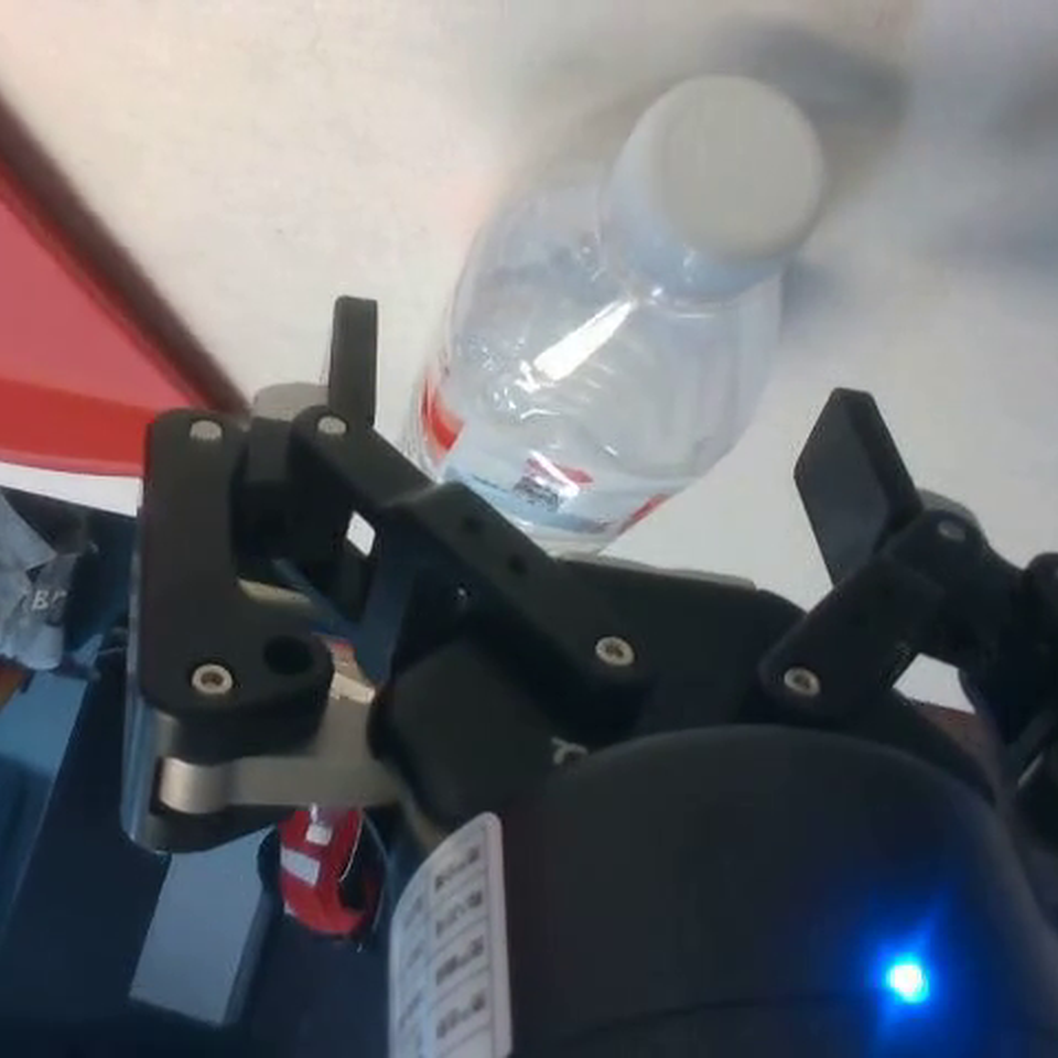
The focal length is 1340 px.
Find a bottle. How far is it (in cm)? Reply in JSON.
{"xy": [635, 331], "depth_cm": 23.9}
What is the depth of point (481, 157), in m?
0.281
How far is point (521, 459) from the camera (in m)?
0.278
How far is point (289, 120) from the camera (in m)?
0.288
